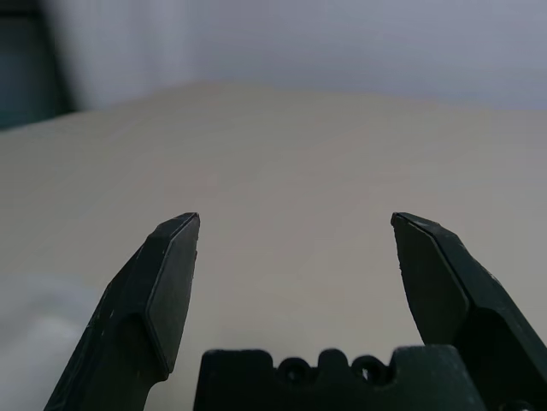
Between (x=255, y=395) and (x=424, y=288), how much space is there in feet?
0.218

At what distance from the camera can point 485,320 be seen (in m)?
0.077

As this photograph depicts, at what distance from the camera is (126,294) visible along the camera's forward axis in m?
0.078

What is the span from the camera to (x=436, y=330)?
9.2 centimetres

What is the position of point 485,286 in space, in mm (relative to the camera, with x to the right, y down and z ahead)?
(53, 19, 80)

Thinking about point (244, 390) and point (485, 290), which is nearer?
point (244, 390)

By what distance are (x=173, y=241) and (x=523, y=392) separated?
88mm

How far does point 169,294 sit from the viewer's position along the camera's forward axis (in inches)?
3.54

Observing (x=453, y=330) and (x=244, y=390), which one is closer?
(x=244, y=390)

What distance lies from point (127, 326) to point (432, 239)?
84 mm

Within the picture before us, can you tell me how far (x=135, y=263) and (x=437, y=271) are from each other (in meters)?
0.081

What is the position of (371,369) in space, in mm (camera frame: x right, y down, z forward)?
(19, 30, 62)

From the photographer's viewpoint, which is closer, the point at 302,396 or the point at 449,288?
the point at 302,396

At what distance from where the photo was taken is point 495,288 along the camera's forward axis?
3.13 inches

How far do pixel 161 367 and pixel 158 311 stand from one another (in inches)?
0.67

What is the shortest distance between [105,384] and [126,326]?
0.039 feet

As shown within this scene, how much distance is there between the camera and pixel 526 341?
2.68 inches

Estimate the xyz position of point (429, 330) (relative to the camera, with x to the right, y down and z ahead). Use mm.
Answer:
(47, 36, 96)

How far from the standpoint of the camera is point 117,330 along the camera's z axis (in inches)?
2.81

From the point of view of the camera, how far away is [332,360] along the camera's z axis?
0.061 meters

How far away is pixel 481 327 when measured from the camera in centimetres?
7.8
